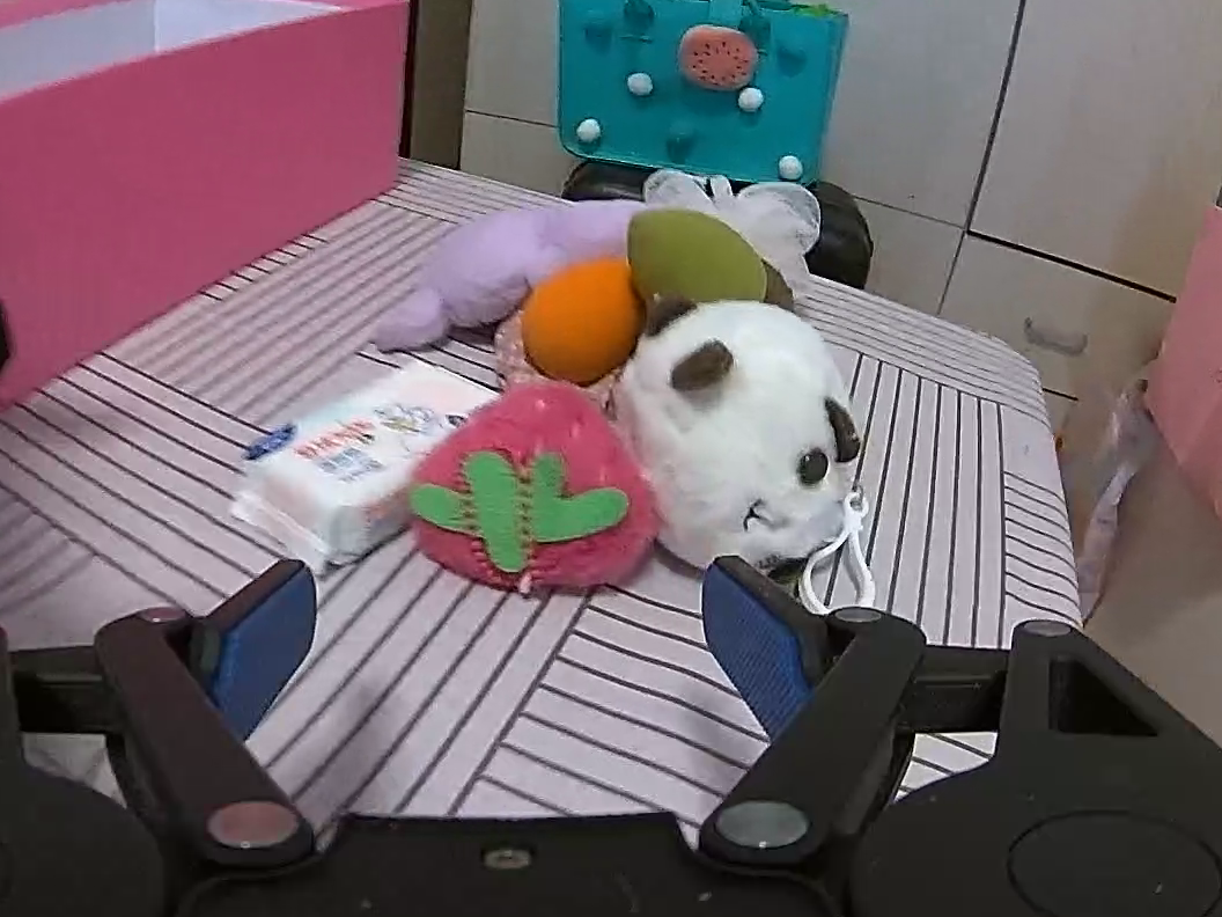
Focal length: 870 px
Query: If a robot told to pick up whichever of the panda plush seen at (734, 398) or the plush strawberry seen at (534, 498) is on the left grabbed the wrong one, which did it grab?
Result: the panda plush
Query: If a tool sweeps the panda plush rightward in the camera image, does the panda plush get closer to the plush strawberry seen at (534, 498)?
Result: no
